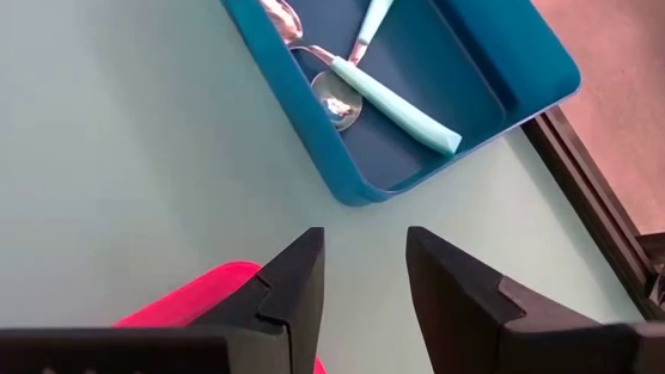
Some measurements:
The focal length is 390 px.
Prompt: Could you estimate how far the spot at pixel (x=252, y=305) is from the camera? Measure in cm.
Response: 6.4 cm

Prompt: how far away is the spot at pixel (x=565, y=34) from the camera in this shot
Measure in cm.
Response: 169.4 cm

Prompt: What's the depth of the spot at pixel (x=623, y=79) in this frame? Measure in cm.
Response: 170.3 cm

